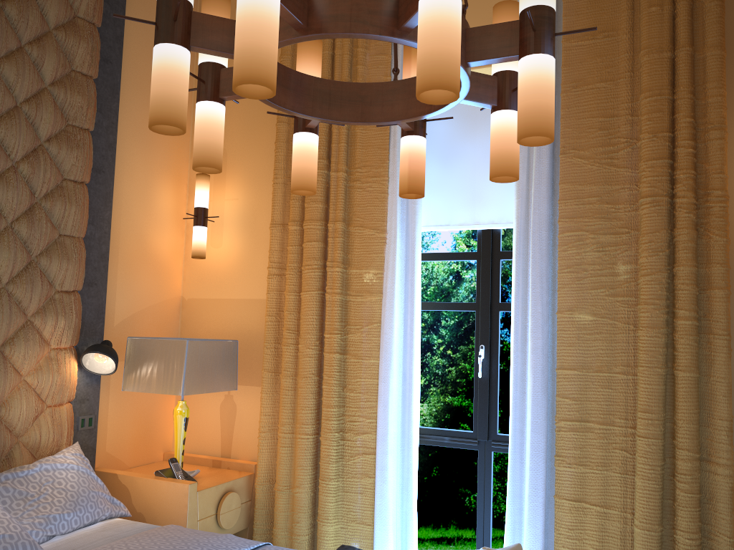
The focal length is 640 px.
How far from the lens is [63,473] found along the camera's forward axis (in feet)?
9.93

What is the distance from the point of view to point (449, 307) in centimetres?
378

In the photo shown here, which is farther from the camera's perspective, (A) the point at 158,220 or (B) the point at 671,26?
(A) the point at 158,220

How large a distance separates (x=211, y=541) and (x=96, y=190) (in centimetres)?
200

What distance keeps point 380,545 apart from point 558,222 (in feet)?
6.32

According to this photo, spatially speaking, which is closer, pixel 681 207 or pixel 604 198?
pixel 681 207

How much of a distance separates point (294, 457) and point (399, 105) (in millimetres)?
2289

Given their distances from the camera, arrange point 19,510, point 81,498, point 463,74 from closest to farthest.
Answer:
point 463,74
point 19,510
point 81,498

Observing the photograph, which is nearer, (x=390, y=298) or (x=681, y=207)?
(x=681, y=207)

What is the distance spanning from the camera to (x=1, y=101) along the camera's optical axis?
2.95 metres

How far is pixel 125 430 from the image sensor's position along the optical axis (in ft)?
12.4

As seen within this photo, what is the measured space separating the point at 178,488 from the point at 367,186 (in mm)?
1911

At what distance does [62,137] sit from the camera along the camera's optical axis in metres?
3.28

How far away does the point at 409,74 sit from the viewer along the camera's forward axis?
2143 millimetres

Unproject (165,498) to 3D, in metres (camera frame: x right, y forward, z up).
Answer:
(-1.05, 3.31, -1.10)

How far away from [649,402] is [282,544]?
2091 millimetres

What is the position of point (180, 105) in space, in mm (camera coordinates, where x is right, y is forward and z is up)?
(-443, 1513, 436)

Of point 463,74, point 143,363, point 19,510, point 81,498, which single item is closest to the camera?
point 463,74

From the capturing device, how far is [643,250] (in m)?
2.96

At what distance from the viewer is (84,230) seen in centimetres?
341

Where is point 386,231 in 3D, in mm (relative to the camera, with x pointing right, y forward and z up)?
(110, 3546, 317)

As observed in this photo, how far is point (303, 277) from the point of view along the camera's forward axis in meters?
3.65

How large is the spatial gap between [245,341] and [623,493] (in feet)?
7.62
